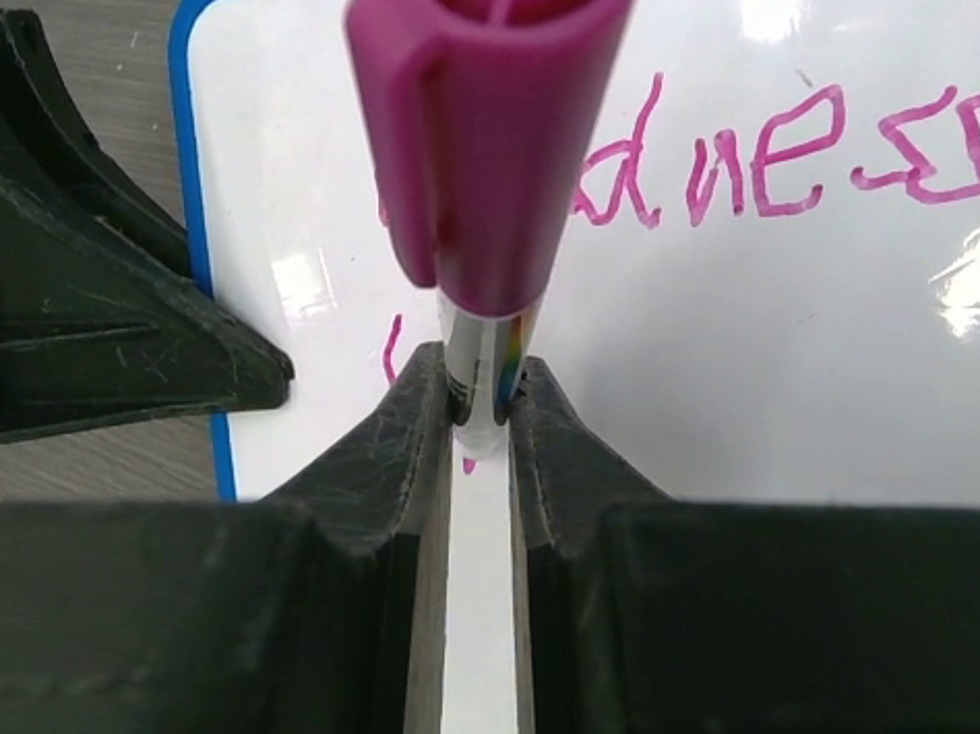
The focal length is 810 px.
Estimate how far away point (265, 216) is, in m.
0.21
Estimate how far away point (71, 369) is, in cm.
19.8
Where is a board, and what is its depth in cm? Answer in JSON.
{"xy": [867, 404], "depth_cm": 15.3}
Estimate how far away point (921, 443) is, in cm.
15.1
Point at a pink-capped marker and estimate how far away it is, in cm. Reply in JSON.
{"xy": [505, 52], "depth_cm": 4.3}
